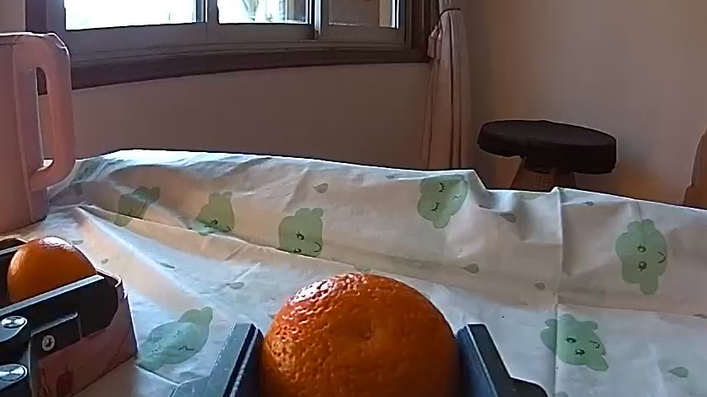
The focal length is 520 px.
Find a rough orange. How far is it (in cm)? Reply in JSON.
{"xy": [360, 353], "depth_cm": 10.1}
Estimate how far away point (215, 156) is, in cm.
54.2
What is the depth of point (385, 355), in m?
0.10
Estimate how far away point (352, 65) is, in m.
2.02
